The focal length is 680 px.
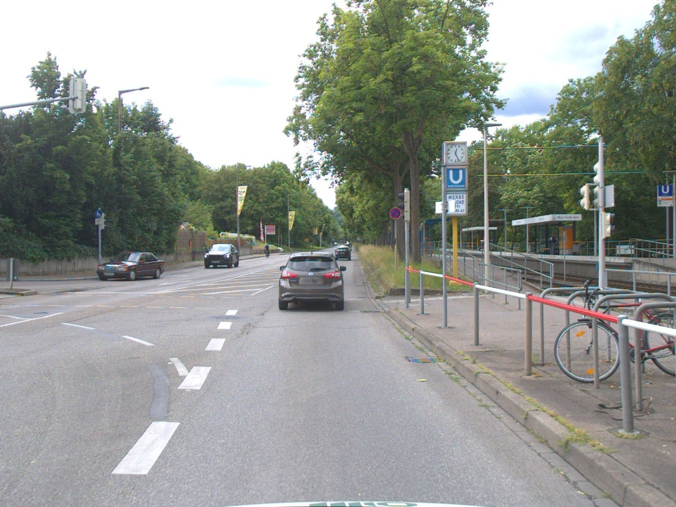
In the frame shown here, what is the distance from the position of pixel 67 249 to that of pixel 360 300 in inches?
792

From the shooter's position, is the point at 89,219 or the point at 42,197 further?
the point at 89,219

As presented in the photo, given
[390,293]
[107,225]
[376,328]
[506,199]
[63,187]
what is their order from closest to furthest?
[376,328] → [390,293] → [63,187] → [107,225] → [506,199]

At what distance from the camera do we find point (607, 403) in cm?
631

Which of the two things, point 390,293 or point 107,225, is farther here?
point 107,225

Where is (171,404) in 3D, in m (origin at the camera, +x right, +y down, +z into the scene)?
(-1.69, 1.46, 6.93)

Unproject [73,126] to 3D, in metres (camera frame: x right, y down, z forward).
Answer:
(-13.77, -6.28, 35.25)

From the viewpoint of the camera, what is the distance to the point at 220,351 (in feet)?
35.0

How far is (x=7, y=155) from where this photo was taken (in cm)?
3215

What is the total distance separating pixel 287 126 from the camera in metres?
32.6

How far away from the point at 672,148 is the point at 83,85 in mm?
35378

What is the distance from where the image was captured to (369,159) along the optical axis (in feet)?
116

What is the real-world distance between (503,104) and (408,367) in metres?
17.0

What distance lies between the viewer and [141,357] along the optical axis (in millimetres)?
10037

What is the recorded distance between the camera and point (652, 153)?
127 ft

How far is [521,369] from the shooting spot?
27.4 ft

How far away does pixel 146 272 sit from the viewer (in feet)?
111

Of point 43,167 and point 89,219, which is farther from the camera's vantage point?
point 89,219

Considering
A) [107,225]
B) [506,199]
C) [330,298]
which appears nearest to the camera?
[330,298]

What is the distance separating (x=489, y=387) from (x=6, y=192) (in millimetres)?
29707

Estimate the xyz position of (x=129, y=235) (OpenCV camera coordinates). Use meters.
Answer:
(-13.48, -1.14, 43.75)

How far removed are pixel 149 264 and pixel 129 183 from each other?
392 inches

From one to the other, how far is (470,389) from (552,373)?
1.05 metres
